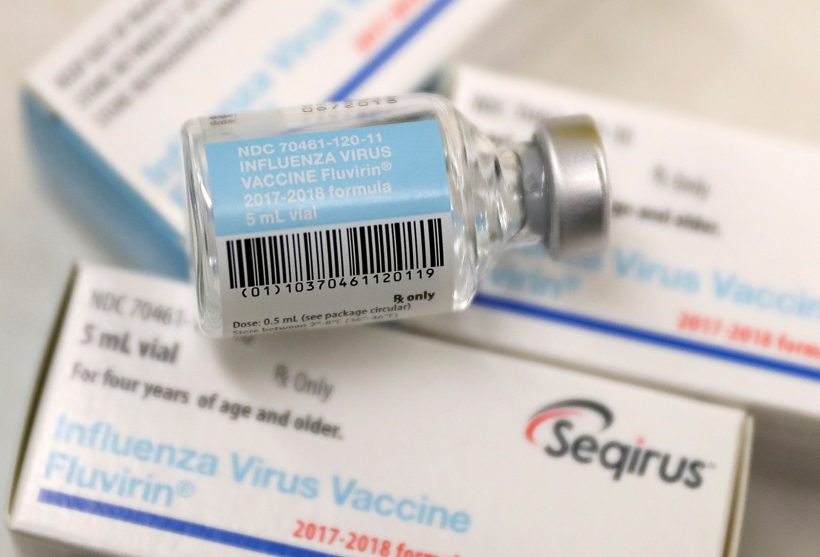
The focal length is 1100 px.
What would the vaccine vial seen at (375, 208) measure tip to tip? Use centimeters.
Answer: 4
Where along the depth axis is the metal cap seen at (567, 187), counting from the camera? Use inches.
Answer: 4
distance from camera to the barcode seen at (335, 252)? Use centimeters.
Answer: 10
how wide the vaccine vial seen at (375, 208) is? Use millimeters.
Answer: 21
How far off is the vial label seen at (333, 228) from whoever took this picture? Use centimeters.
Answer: 10
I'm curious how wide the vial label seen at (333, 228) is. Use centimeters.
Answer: 2
